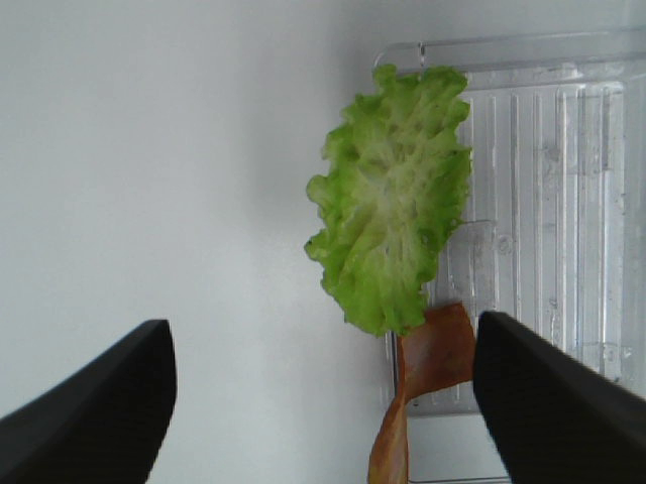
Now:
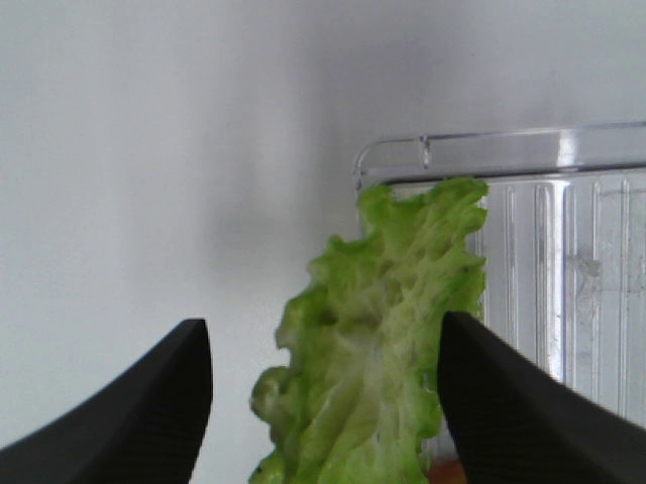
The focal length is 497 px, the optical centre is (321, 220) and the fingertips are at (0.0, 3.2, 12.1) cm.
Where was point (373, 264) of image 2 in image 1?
[384, 125]
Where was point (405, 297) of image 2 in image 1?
[407, 160]
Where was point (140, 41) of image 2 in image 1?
out of view
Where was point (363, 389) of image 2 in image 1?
[377, 211]
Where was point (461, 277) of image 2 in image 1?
[452, 160]
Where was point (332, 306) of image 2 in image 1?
[356, 145]
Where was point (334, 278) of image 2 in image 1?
[357, 128]
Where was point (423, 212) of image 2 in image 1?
[418, 90]
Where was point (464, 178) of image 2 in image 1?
[447, 66]
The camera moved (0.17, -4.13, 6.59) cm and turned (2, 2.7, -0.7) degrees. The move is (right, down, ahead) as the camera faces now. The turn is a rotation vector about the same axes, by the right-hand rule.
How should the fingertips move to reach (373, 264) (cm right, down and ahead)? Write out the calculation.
Match in image 1: (384, 125)
Lens distortion: small
Without the rotation = (384, 125) rotated by (-2, -2.7, 0.7) degrees = (361, 144)
Shift in y = 144 - 264 = -120 px
Pixels from centre = 144 - 220 = -76 px
Depth = (focal length * move down - pixels from centre * move ahead) / shift = (497 * (-4.13) - (-76) * 6.59) / (-120) = (-2052.61 - (-500.84)) / (-120) = -1551.77 / (-120) = 12.9 cm
Right of the camera = (x - centre x) * depth / focal length = (373 - 321) * 12.9 / 497 = 1.3 cm
Down from the camera = (y - centre y) * depth / focal length = (264 - 220) * 12.9 / 497 = 1.1 cm
From the fingertips = (right, down, depth) - fingertips = (1.3, 1.1, 12.9) - (0.0, 3.2, 12.1) = (1.3, -2.1, 0.8) cm
If I closed now, would that point be between the fingertips? maybe
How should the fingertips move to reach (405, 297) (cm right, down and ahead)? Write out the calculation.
Match in image 1: (407, 160)
Lens distortion: small
Without the rotation = (407, 160) rotated by (-2, -2.7, 0.7) degrees = (383, 179)
Shift in y = 179 - 297 = -118 px
Pixels from centre = 179 - 220 = -41 px
Depth = (focal length * move down - pixels from centre * move ahead) / shift = (497 * (-4.13) - (-41) * 6.59) / (-118) = (-2052.61 - (-270.19)) / (-118) = -1782.42 / (-118) = 15.1 cm
Right of the camera = (x - centre x) * depth / focal length = (405 - 321) * 15.1 / 497 = 2.6 cm
Down from the camera = (y - centre y) * depth / focal length = (297 - 220) * 15.1 / 497 = 2.3 cm
From the fingertips = (right, down, depth) - fingertips = (2.6, 2.3, 15.1) - (0.0, 3.2, 12.1) = (2.6, -0.9, 3.0) cm
If I closed now, would that point be between the fingertips? no
